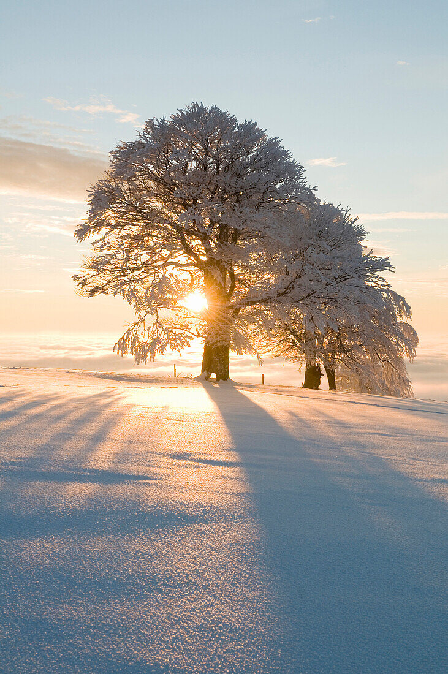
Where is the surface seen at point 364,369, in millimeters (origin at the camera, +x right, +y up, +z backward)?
(6866, -1604, -23062)

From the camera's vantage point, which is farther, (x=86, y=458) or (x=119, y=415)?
(x=119, y=415)

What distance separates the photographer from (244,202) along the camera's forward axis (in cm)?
1512

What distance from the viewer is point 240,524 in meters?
2.39

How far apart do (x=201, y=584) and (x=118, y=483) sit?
4.20ft

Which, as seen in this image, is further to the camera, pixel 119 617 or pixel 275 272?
pixel 275 272

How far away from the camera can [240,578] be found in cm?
186

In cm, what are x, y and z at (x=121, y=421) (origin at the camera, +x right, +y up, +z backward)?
(-113, -93, -518)

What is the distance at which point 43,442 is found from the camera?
388 cm

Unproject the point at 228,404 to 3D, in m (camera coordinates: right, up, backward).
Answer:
(0.09, -1.17, -8.23)

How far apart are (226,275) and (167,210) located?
3156 mm

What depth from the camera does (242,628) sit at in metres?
1.56

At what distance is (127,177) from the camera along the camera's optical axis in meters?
15.7

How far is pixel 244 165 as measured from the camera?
15180 millimetres

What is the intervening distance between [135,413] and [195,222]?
10518mm

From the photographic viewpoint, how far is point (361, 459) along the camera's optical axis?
4051 mm

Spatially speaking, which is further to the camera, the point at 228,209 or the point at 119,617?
the point at 228,209

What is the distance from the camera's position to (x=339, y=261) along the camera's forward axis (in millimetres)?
16234

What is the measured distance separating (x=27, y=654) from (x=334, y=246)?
17.0 m

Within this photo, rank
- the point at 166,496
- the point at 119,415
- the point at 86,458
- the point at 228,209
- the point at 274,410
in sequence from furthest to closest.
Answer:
the point at 228,209, the point at 274,410, the point at 119,415, the point at 86,458, the point at 166,496

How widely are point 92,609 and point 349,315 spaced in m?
16.3

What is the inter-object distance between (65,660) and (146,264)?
1554cm

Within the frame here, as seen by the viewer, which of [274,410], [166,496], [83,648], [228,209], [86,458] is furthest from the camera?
[228,209]
